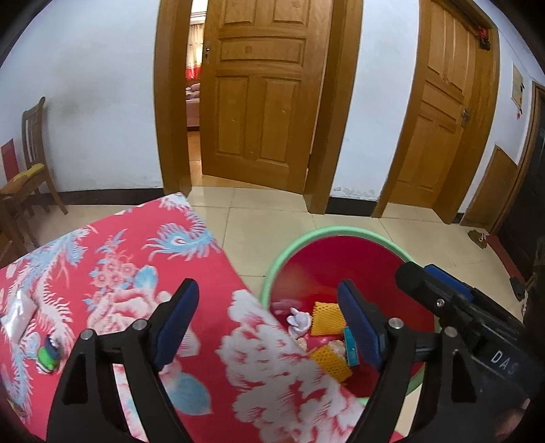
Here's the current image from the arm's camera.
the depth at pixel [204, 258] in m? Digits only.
0.22
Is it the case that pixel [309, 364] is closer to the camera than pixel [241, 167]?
Yep
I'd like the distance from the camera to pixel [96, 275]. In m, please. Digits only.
0.18
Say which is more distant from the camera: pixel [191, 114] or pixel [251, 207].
pixel [191, 114]
